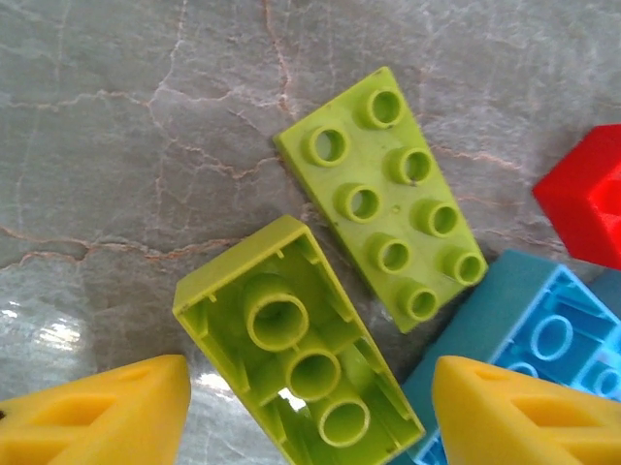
To center the lime green studded plastic brick at (x=277, y=271) on the gripper's axis, what sideways and vertical motion is required? No need to be exact. Answer in a sentence.
To point right at the lime green studded plastic brick at (x=277, y=271), I need to shift 0 inches left and 1 inch up.
Looking at this photo, what's the depth of the lime green studded plastic brick at (x=277, y=271)? No need to be exact. Answer in a sentence.
The lime green studded plastic brick at (x=277, y=271) sits 4 inches from the camera.
The long light blue lego at (x=531, y=320) — left of the gripper or not? (Y/N)
N
